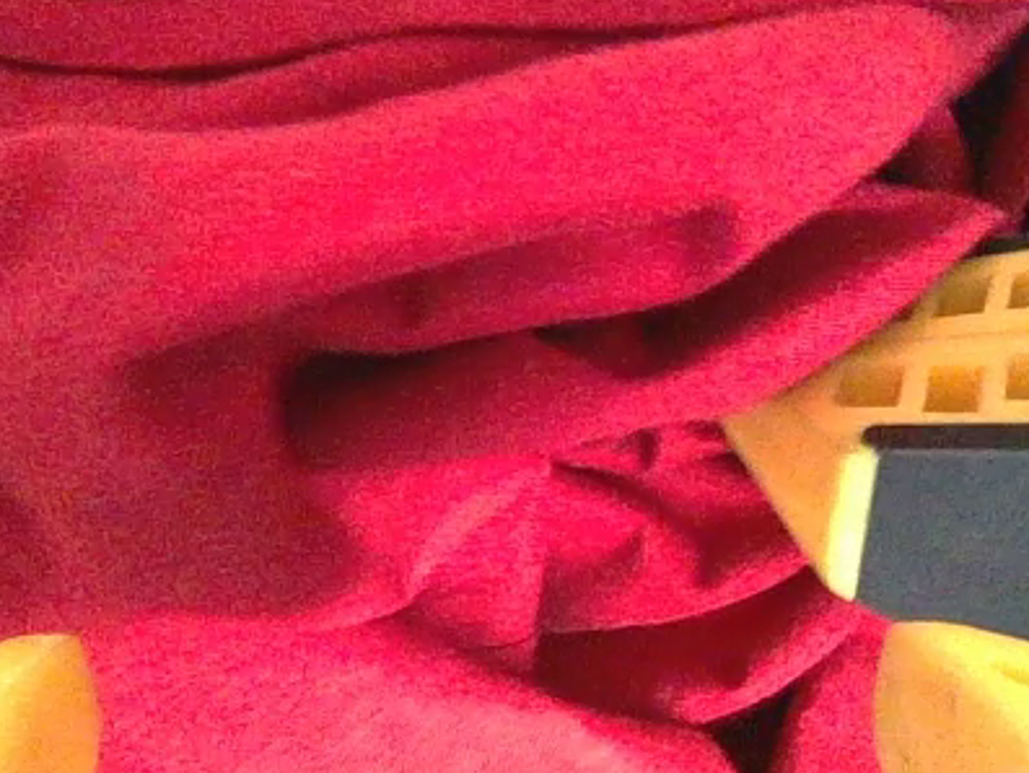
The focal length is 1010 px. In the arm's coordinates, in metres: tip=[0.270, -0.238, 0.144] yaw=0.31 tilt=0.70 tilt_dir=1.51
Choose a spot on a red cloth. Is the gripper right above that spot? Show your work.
Red cloth: pixel (229, 245)
Where the gripper would land: (347, 601)
Error right in the picture ~ -0.021 m
Error up in the picture ~ 0.052 m
Picture right, in the arm's axes = (cos(yaw), sin(yaw)) = (cos(0.31), sin(0.31)) = (0.952, 0.305)
Picture up, in the arm's axes = (-sin(yaw), cos(yaw)) = (-0.305, 0.952)
Move = error right * picture right + error up * picture up = -0.021 * (0.952, 0.305) + 0.052 * (-0.305, 0.952) = (-0.036, 0.043) m
Goal = tip + move = (0.270, -0.238) + (-0.036, 0.043) = (0.234, -0.195) m
Distance to move = sqrt((-0.036)**2 + 0.043**2) = 0.056 m
Lined up (within 0.02 m)? 0.056 >= 0.02, so no
